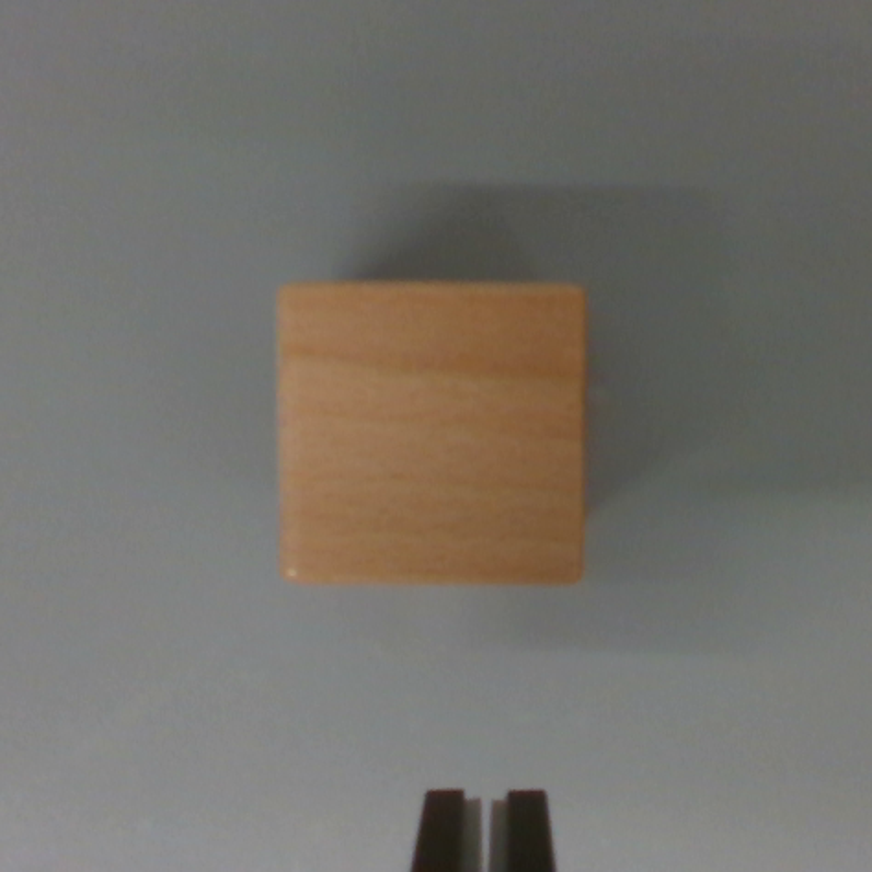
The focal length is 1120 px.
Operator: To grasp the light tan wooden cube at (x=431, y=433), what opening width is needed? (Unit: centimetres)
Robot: Approx. 4.4 cm.
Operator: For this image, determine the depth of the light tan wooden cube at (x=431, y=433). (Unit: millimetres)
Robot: Approx. 160 mm.
